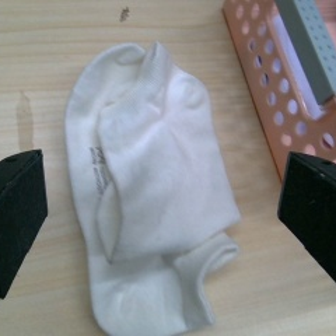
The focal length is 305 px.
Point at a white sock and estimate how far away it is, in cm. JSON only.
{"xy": [147, 203], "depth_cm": 16.1}
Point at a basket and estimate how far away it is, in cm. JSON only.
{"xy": [300, 118], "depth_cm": 18.2}
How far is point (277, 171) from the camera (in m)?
0.216
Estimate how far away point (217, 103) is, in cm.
22.7
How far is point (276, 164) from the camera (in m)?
0.215
